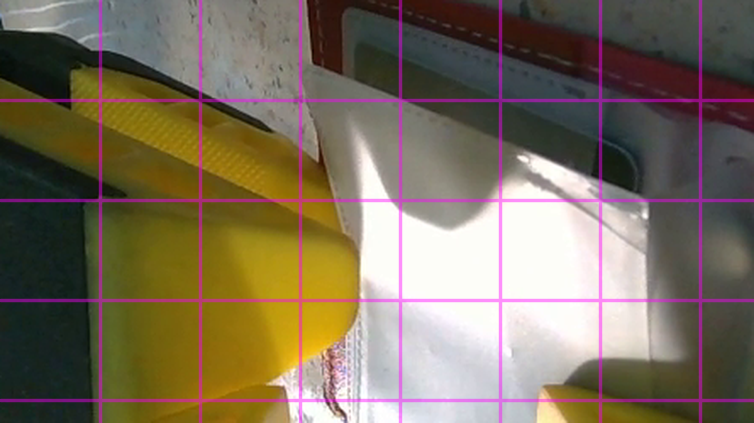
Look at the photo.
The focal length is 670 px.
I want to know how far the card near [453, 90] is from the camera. 3.7 in.
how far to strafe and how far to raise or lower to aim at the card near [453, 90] Right: 0.2 in, then up: 1.6 in.
